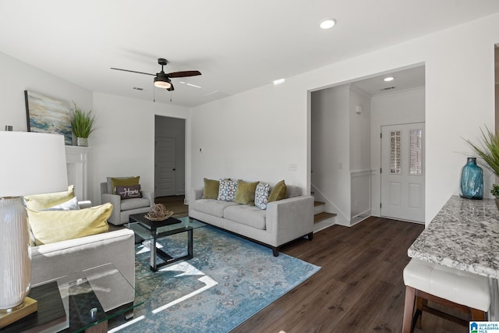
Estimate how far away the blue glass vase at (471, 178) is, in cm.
214.8
